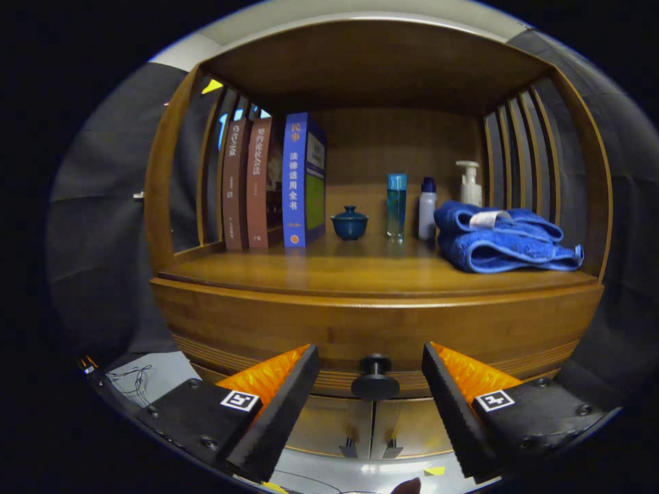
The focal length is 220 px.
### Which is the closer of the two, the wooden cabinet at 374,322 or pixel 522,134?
I'd say the wooden cabinet at 374,322.

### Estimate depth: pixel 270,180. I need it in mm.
Roughly 361 mm.

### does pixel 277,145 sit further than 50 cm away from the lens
no

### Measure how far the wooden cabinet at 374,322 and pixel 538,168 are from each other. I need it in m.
Approximately 0.365 m.

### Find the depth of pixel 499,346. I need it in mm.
138 mm or so.

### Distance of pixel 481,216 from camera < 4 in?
no

